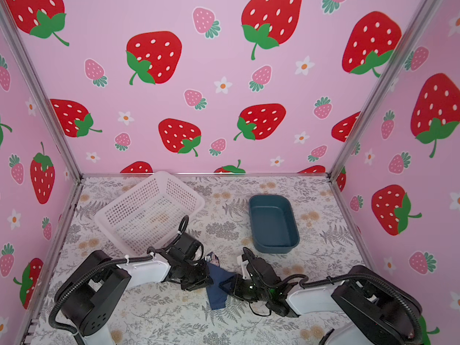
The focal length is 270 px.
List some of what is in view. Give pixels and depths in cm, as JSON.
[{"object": "white perforated plastic basket", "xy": [145, 218], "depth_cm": 107.9}, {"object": "teal plastic tray", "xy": [272, 219], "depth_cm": 108.4}]
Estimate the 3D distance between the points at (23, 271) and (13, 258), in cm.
7.5
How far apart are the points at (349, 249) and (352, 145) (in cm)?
44.5
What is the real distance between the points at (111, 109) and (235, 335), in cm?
90.8
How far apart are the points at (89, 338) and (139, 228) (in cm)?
54.1
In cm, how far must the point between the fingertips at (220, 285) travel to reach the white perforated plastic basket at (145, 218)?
39.8
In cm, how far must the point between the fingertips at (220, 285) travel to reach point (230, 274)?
5.2
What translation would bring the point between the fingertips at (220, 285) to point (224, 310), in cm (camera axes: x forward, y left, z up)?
-4.5, -0.7, -6.3
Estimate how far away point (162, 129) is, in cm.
110.4
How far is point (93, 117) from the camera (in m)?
1.059
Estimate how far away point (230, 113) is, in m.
1.047
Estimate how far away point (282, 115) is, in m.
1.056
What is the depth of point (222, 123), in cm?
109.1
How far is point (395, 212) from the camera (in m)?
0.900
